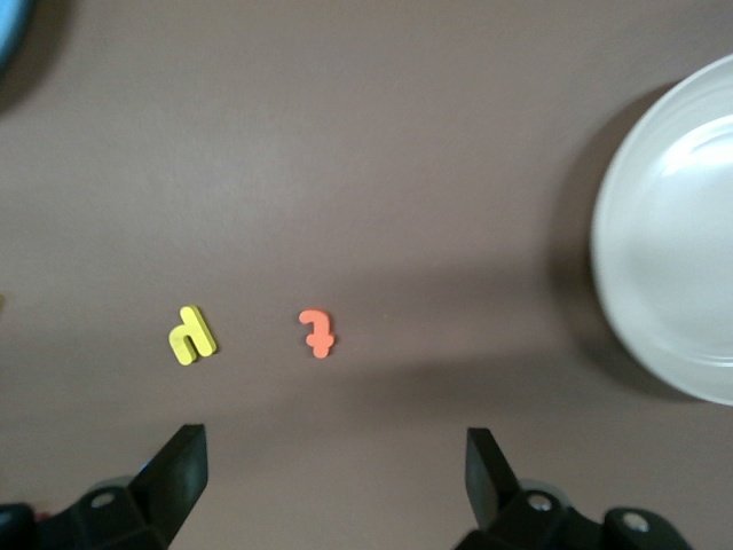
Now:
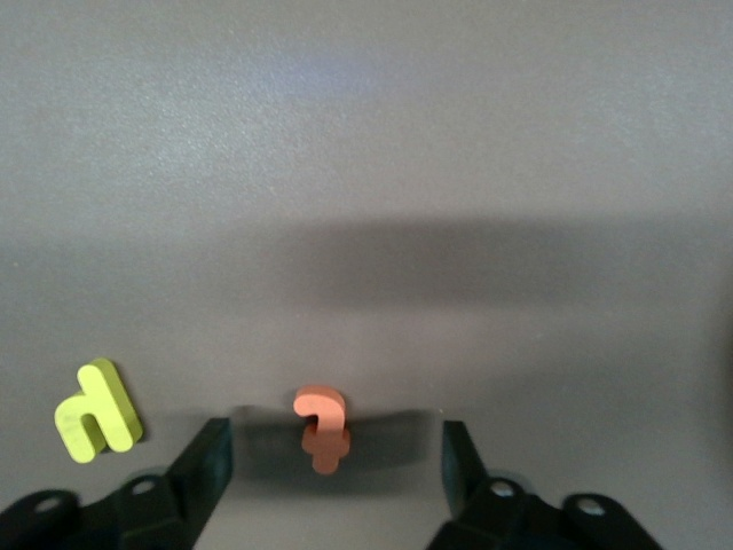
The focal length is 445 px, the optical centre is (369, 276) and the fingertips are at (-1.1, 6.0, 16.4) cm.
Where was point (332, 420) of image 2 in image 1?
[322, 325]
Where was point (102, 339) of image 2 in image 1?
[191, 294]
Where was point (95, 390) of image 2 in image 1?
[190, 321]
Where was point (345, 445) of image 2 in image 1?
[331, 339]
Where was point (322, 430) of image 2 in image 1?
[316, 331]
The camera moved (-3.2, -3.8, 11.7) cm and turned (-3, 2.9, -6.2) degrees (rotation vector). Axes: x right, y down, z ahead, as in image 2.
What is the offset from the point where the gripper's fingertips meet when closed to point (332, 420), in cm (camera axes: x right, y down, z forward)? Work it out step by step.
In image 1: (322, 325)
Lens distortion: small
Without the rotation = (322, 325) rotated by (3, -2.9, 6.2) degrees = (296, 295)
Disparity in y = 295 - 420 = -125 px
Pixels from centre = 295 - 276 = 19 px
Depth = (focal length * move down - pixels from centre * move ahead) / disparity = (445 * (-3.8) - 19 * 11.7) / (-125) = (-1691 - 222.3) / (-125) = -1913.3 / (-125) = 15.3 cm
Right of the camera = (x - centre x) * depth / focal length = (332 - 369) * 15.3 / 445 = -1.3 cm
Down from the camera = (y - centre y) * depth / focal length = (420 - 276) * 15.3 / 445 = 5.0 cm
Offset = (right, down, depth) - fingertips = (-1.3, 5.0, 15.3) - (-1.1, 6.0, 16.4) = (-0.2, -1.0, -1.1) cm
Between the fingers? maybe
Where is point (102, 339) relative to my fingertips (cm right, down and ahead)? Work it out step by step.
In image 1: (191, 294)
Lens distortion: small
Without the rotation = (191, 294) rotated by (3, -2.9, 6.2) degrees = (165, 250)
Disparity in y = 250 - 339 = -89 px
Pixels from centre = 250 - 276 = -26 px
Depth = (focal length * move down - pixels from centre * move ahead) / disparity = (445 * (-3.8) - (-26) * 11.7) / (-89) = (-1691 - (-304.2)) / (-89) = -1386.8 / (-89) = 15.6 cm
Right of the camera = (x - centre x) * depth / focal length = (102 - 369) * 15.6 / 445 = -9.4 cm
Down from the camera = (y - centre y) * depth / focal length = (339 - 276) * 15.6 / 445 = 2.2 cm
Offset = (right, down, depth) - fingertips = (-9.4, 2.2, 15.6) - (-1.1, 6.0, 16.4) = (-8.3, -3.8, -0.8) cm
Between the fingers? no
